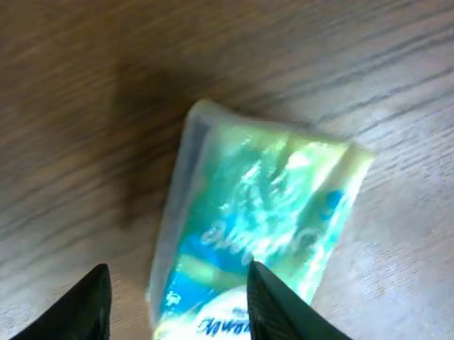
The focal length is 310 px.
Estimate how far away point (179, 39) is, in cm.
9.1
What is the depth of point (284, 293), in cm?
7.2
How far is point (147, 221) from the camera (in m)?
0.109
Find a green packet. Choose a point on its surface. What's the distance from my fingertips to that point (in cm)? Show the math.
Where the fingertips would meet: pixel (178, 279), depth ≈ 9.5 cm
Green packet: pixel (268, 178), depth ≈ 9.5 cm
Ahead = object depth - fingertip depth = 9.5 - 9.5 = 0.0 cm
Right of the fingertips ≈ 2.8 cm
Down from the fingertips ≈ -3.1 cm
Total distance = √(ahead² + right² + down²) = √(0.0² + 2.8² + (-3.1)²) = 4.2 cm
